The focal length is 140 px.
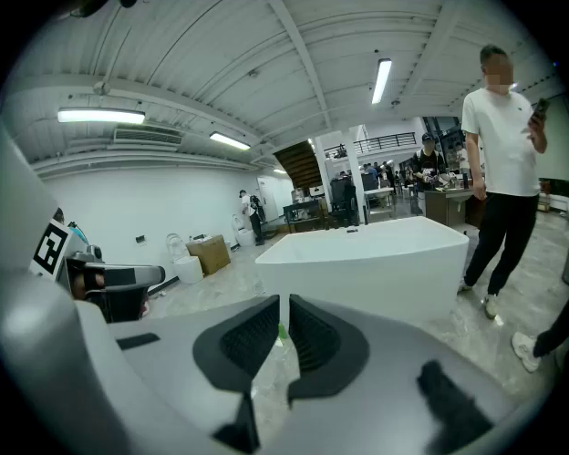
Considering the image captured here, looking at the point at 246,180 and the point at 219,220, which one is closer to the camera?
the point at 219,220

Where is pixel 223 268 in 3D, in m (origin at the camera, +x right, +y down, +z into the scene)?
(-1.267, 0.861, 2.672)

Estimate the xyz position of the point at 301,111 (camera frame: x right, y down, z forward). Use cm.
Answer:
(39.6, -268.0, 261.0)

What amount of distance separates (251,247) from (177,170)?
2858 millimetres

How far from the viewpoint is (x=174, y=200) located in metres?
2.645

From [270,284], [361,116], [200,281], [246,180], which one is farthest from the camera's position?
[246,180]

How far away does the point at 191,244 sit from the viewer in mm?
2465

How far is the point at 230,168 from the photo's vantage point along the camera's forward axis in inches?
170.52

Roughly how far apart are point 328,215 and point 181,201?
3.866m

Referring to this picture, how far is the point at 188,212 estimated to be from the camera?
293.9 centimetres

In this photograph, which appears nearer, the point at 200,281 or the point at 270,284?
the point at 270,284

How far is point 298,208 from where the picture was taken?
371.8 centimetres

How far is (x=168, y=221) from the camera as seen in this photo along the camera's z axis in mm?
2469

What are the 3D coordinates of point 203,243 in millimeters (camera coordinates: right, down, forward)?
(-1560, 301, 2422)

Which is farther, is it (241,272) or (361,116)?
(361,116)

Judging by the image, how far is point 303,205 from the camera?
3.647m

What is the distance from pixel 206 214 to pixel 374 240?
3749 millimetres

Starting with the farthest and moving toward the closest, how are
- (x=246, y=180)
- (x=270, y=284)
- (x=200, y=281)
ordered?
(x=246, y=180) > (x=200, y=281) > (x=270, y=284)

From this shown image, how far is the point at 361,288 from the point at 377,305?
17.8 cm

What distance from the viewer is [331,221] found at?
3.816 metres

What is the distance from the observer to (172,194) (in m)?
2.616

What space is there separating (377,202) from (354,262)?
395.9cm

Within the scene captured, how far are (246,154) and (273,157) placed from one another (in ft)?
3.434
